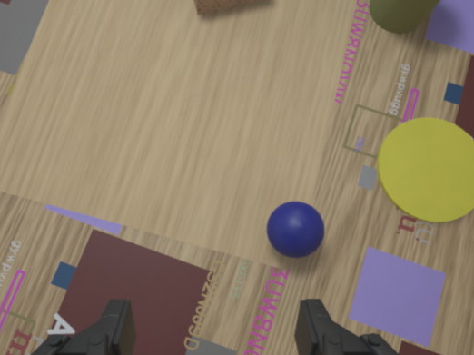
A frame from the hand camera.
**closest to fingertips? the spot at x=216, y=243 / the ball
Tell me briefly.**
The closer one is the ball.

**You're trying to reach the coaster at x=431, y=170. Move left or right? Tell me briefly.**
Right for the coaster.

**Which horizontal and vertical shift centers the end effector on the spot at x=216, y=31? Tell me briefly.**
Roughly 0.1 cm right and 9.2 cm up.

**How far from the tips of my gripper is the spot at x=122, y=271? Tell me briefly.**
About 14.5 cm.

